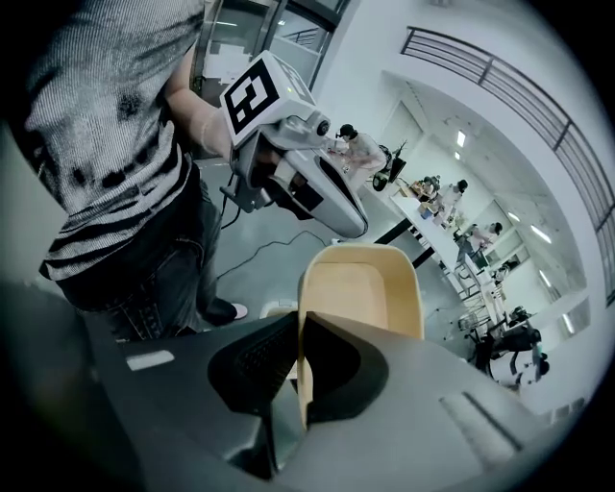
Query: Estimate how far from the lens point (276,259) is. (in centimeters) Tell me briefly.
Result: The estimated depth of point (276,259) from the camera is 119.2 cm.
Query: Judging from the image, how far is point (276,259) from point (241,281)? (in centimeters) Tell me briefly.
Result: A string stretched from point (276,259) to point (241,281) would measure 32.8 cm.
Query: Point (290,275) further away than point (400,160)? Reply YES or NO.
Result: NO
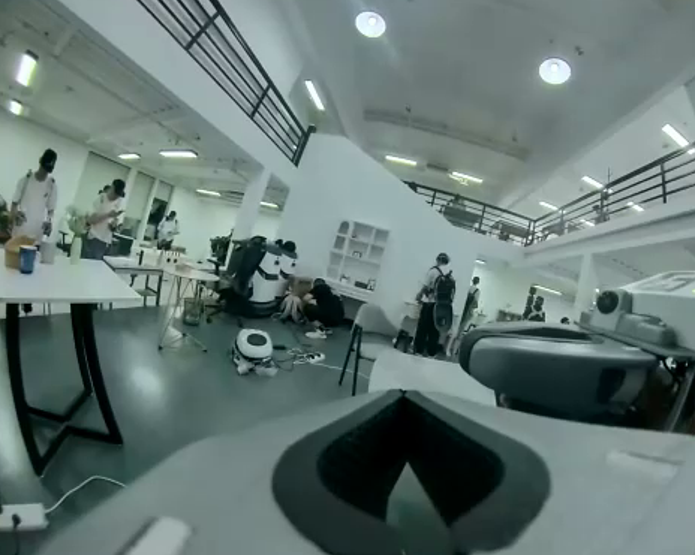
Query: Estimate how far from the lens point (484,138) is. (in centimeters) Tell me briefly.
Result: The estimated depth of point (484,138) from the camera is 498.2 cm.
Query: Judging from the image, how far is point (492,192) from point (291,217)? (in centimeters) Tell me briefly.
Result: A string stretched from point (492,192) to point (291,217) would measure 737.6 cm.
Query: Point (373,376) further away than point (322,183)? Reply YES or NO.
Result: NO
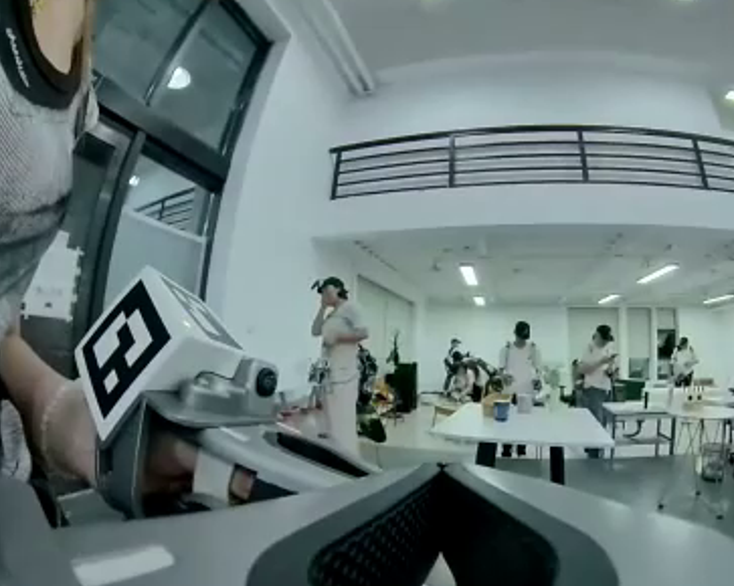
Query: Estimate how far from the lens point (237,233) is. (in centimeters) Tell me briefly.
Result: The estimated depth of point (237,233) from the camera is 279.4 cm.
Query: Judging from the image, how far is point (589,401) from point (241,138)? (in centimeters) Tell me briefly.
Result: A string stretched from point (589,401) to point (241,138) would measure 453.0 cm.
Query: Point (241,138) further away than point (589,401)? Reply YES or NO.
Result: YES
